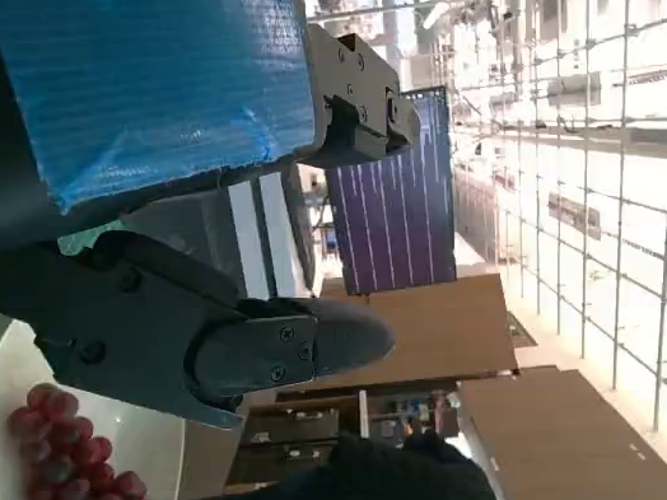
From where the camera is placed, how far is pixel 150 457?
0.40 meters

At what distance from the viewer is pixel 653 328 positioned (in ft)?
12.75

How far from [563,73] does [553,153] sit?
773mm

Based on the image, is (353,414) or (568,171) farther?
(568,171)

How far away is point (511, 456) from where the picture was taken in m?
2.85

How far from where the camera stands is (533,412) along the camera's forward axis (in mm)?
3206

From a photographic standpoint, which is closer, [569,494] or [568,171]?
[569,494]

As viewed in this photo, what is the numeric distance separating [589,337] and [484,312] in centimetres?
147.9

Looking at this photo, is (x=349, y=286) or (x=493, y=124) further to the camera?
(x=493, y=124)

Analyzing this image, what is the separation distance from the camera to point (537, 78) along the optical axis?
16.186 feet

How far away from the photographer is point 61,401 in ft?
0.95

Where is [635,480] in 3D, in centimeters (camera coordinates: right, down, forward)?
(163.3, 124.4, 263.0)

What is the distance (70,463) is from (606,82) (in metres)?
4.78

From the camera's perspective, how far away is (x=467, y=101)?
5.10 m

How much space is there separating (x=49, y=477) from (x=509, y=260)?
5.42 meters

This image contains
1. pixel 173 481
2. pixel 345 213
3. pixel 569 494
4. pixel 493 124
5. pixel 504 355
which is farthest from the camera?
pixel 493 124

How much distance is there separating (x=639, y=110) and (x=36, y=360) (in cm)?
446.0

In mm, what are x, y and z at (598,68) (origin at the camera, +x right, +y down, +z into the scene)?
(2220, -1522, 4219)

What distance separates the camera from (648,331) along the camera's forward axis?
155.27 inches

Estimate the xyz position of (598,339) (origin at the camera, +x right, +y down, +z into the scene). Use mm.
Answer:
(2412, 811, 4494)

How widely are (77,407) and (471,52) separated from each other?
5.10 m

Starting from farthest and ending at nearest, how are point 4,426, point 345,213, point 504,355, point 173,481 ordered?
point 504,355 > point 345,213 > point 173,481 > point 4,426

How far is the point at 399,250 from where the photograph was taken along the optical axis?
1.48 meters
